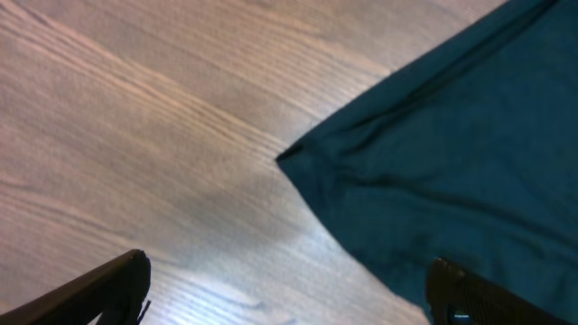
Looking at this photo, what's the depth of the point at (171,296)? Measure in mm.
Approx. 307 mm
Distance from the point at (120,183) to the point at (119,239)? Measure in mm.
Approx. 59 mm
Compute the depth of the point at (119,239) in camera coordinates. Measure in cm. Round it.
Approx. 30 cm
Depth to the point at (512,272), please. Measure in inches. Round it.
Approx. 12 in
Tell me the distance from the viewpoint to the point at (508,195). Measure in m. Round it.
Approx. 0.32 m
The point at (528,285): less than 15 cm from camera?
No
